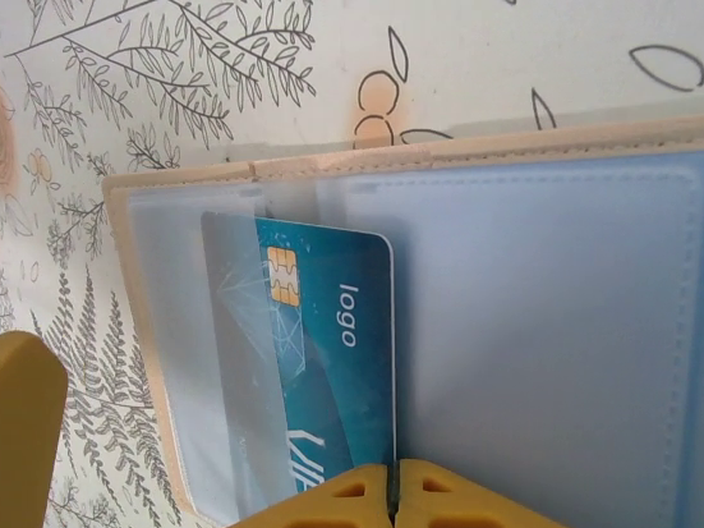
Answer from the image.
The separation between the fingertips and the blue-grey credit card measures 41 mm.
